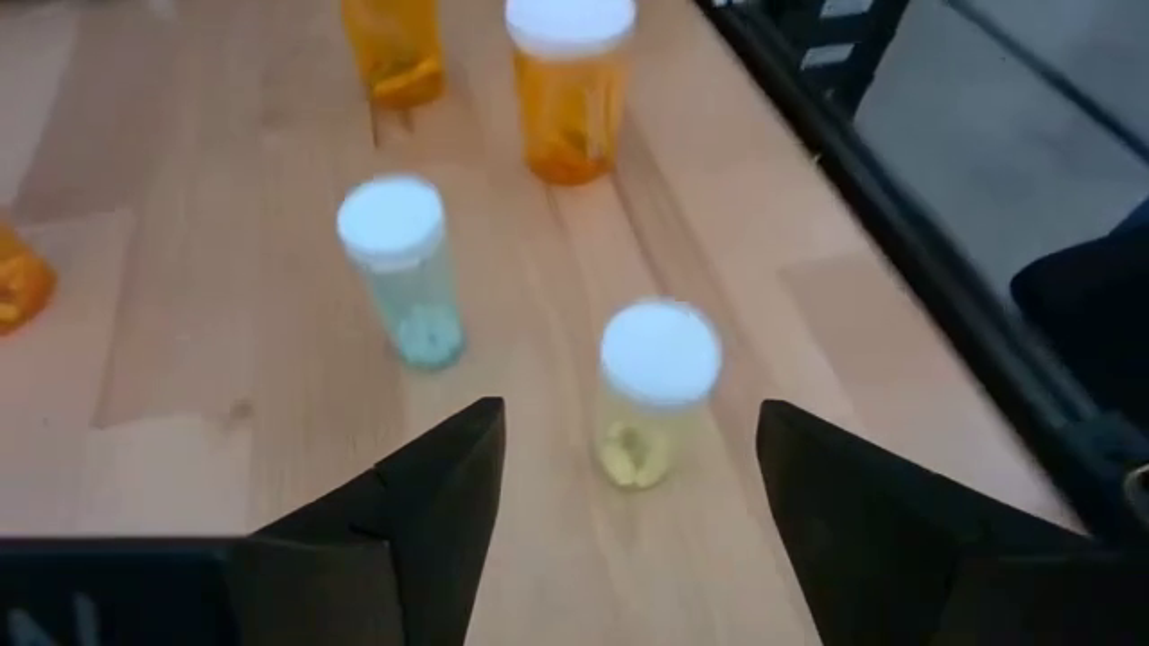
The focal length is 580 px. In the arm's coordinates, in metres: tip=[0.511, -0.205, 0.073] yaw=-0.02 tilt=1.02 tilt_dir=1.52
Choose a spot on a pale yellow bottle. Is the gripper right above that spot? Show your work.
Pale yellow bottle: at (649, 393)
Where the gripper would land: (607, 544)
Offset right in the image ≈ 0.004 m
Offset up in the image ≈ 0.012 m
Image right, in the arm's axes = (cos(yaw), sin(yaw)) = (cos(-0.02), sin(-0.02)) = (1.000, -0.020)
Image up, in the arm's axes = (-sin(yaw), cos(yaw)) = (0.020, 1.000)
Move = offset right × image right + offset up × image up = 0.004 × (1.000, -0.020) + 0.012 × (0.020, 1.000) = (0.004, 0.012) m
New position = tip + move = (0.511, -0.205) + (0.004, 0.012) = (0.515, -0.193) m
Distance to move = √(0.004² + 0.012²) = 0.013 m
Lined up (within 0.02 m)? 0.013 < 0.02, so yes
